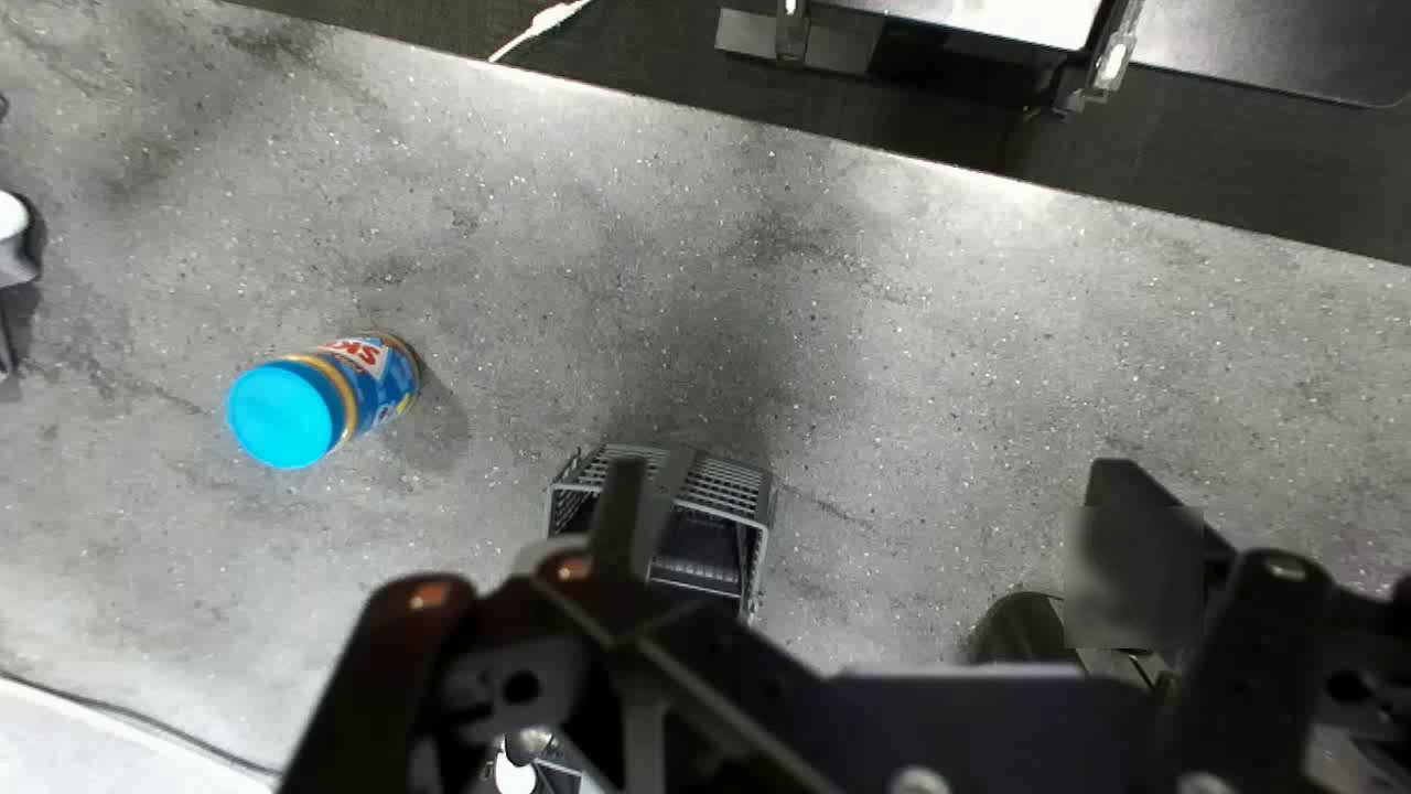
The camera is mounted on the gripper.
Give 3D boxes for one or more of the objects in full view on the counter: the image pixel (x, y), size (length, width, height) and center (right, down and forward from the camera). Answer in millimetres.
1. blue peanut butter jar: [293, 410]; [77, 69, 139]; [-268, -5, 600] mm

